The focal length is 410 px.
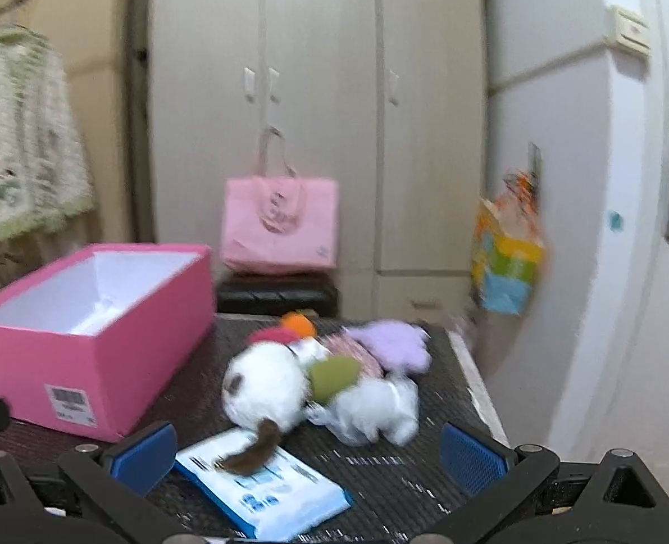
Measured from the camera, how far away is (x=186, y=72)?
1.130 metres

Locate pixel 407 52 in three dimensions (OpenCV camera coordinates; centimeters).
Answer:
(23.3, -69.1, 117.2)

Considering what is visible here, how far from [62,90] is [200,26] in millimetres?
487

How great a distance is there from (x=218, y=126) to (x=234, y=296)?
52.3 cm

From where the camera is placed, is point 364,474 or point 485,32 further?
point 485,32

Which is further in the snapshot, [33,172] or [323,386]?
[33,172]

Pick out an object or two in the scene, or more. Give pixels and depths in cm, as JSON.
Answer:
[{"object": "blue wipes pack", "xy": [263, 489], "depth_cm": 25.7}, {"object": "open pink box", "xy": [89, 357], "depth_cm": 28.4}, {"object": "dark case", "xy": [277, 294], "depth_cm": 111.6}]

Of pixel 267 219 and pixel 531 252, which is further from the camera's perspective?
pixel 267 219

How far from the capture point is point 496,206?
104.6 cm

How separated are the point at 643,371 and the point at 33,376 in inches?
42.51

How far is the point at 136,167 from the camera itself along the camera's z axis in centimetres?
140.4

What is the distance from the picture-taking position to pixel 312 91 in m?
1.183

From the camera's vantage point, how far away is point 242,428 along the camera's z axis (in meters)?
0.334

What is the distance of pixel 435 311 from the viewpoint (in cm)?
142.3

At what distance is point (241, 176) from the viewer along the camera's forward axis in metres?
1.232

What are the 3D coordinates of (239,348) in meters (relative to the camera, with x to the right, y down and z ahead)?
(-0.118, 0.095, 0.508)

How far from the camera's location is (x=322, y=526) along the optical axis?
0.248 metres

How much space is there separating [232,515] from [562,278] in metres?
0.835
